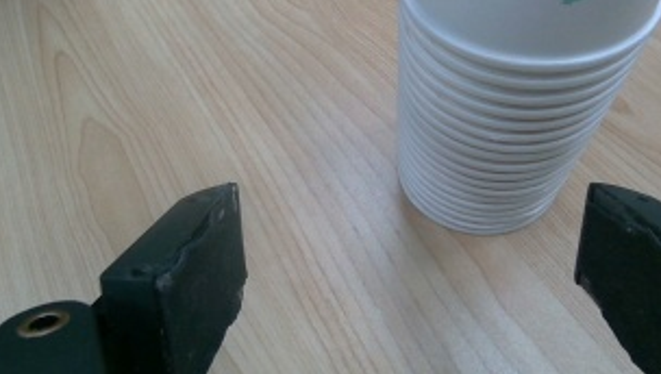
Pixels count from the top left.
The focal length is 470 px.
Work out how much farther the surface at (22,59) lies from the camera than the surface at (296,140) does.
Roughly 2.1 inches
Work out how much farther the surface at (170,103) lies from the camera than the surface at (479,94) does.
Roughly 4.9 inches
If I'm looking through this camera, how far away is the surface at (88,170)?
Roughly 9.1 inches
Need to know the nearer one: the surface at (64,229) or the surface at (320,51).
The surface at (64,229)
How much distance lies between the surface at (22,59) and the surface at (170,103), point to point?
Roughly 3.9 inches
